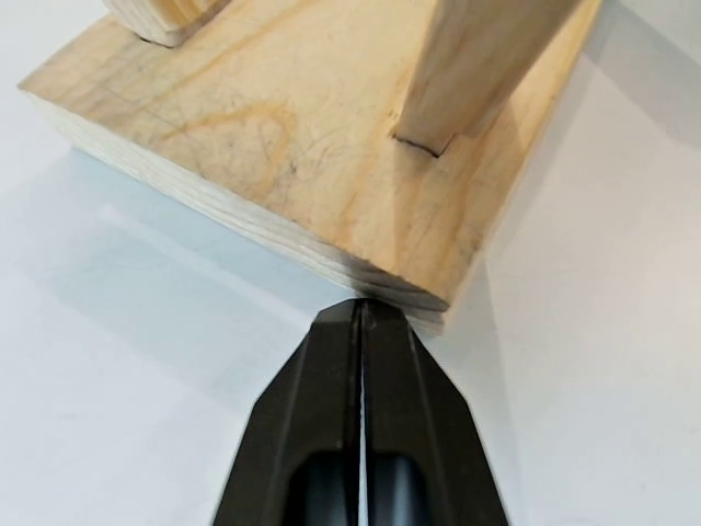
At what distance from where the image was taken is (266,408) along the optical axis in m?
0.061

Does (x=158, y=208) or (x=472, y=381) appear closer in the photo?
(x=472, y=381)

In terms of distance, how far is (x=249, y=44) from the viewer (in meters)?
0.109

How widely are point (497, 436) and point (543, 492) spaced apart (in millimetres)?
17

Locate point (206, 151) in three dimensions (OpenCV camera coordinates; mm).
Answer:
(-42, -38, 93)

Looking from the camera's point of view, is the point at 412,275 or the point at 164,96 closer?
the point at 412,275

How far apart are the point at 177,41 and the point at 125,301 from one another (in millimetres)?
88

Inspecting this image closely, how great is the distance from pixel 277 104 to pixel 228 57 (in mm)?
28

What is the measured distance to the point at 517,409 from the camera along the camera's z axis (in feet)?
0.309

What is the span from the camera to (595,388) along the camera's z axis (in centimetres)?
9.6

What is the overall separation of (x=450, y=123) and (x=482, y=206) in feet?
0.069

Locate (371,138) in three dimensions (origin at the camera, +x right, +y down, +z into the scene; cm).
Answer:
(0.4, -4.1, 9.2)

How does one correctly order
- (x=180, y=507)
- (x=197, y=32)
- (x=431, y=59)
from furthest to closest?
1. (x=197, y=32)
2. (x=180, y=507)
3. (x=431, y=59)

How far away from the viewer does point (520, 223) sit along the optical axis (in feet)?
0.380

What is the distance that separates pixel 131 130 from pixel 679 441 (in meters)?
0.179

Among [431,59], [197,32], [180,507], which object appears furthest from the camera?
[197,32]

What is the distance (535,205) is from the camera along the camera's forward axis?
11.9cm

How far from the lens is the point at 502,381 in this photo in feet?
0.318

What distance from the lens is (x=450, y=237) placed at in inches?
3.12

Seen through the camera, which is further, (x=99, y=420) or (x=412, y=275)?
(x=99, y=420)

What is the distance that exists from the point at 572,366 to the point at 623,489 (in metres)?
0.033

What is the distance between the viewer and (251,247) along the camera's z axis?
0.376 ft

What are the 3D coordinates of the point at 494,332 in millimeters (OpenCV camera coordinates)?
(42, 14, 102)
